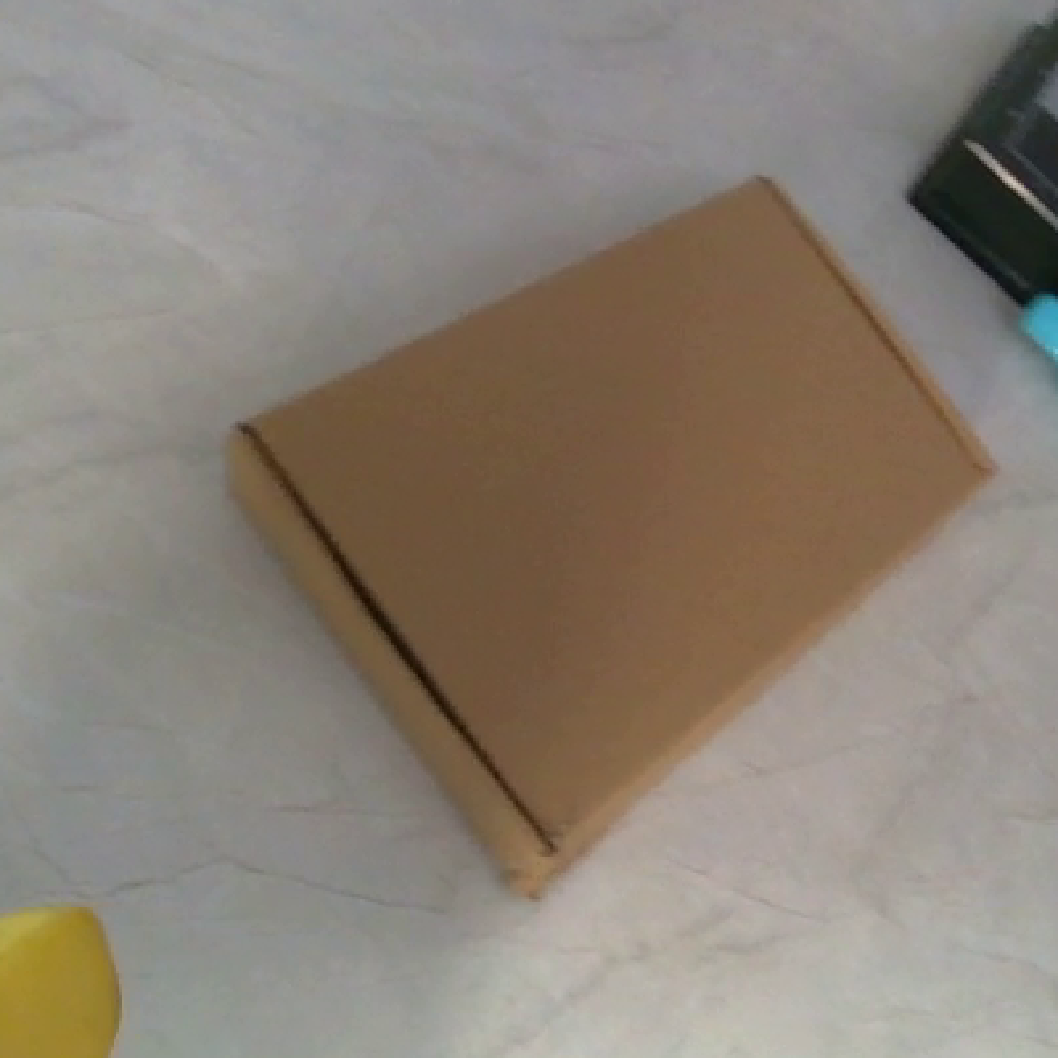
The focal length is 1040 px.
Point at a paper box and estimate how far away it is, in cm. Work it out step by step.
Position in the image: (614, 506)
Edge pixels: (488, 308), (762, 688)
Size in pixels = sqrt((762 - 488)^2 + (688 - 308)^2) = 468 px
True size ≈ 14.0 cm
Distance from the camera = focal length * true size / size in pixels = 1040 * 14.0 / 468 = 31.1 cm
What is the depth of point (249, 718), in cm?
28.6
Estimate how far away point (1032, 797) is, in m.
0.384
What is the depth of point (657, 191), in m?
0.409
